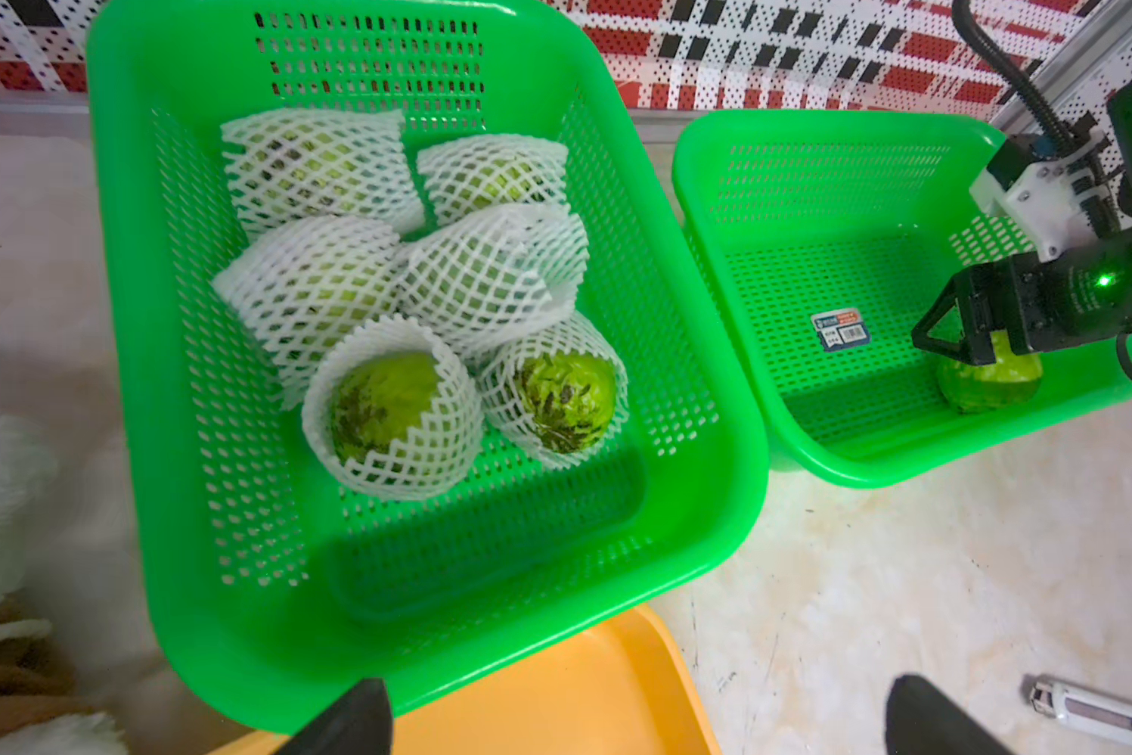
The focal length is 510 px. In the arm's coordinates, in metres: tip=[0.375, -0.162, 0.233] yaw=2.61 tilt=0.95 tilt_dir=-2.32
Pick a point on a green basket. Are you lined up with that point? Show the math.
Green basket: pixel (415, 594)
Where the gripper would land if lowered vertically: (525, 689)
Offset right in the image ≈ -0.064 m
Offset up in the image ≈ 0.044 m
Image right, in the arm's axes = (cos(yaw), sin(yaw)) = (cos(2.61), sin(2.61)) = (-0.862, 0.507)
Image up, in the arm's axes = (-sin(yaw), cos(yaw)) = (-0.507, -0.862)
Move = offset right × image right + offset up × image up = -0.064 × (-0.862, 0.507) + 0.044 × (-0.507, -0.862) = (0.033, -0.070) m
Target = tip + move = (0.375, -0.162) + (0.033, -0.070) = (0.408, -0.232) m
Distance to move = √(0.033² + (-0.070)²) = 0.077 m
Lined up (within 0.02 m)? 0.077 ≥ 0.02, so no
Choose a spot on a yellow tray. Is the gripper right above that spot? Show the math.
Yellow tray: pixel (581, 739)
Where the gripper would land if lowered vertically: (525, 689)
Offset right in the image ≈ 0.033 m
Offset up in the image ≈ -0.023 m
Image right, in the arm's axes = (cos(yaw), sin(yaw)) = (cos(2.61), sin(2.61)) = (-0.862, 0.507)
Image up, in the arm's axes = (-sin(yaw), cos(yaw)) = (-0.507, -0.862)
Move = offset right × image right + offset up × image up = 0.033 × (-0.862, 0.507) + (-0.023) × (-0.507, -0.862) = (-0.017, 0.037) m
Target = tip + move = (0.375, -0.162) + (-0.017, 0.037) = (0.358, -0.125) m
Distance to move = √((-0.017)² + 0.037²) = 0.041 m
Lined up (within 0.02 m)? 0.041 ≥ 0.02, so no
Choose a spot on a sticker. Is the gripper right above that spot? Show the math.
Sticker: pixel (838, 326)
Where the gripper would land if lowered vertically: (525, 689)
Offset right in the image ≈ 0.246 m
Offset up in the image ≈ 0.266 m
Image right, in the arm's axes = (cos(yaw), sin(yaw)) = (cos(2.61), sin(2.61)) = (-0.862, 0.507)
Image up, in the arm's axes = (-sin(yaw), cos(yaw)) = (-0.507, -0.862)
Move = offset right × image right + offset up × image up = 0.246 × (-0.862, 0.507) + 0.266 × (-0.507, -0.862) = (-0.347, -0.105) m
Target = tip + move = (0.375, -0.162) + (-0.347, -0.105) = (0.028, -0.267) m
Distance to move = √((-0.347)² + (-0.105)²) = 0.363 m
Lined up (within 0.02 m)? 0.363 ≥ 0.02, so no
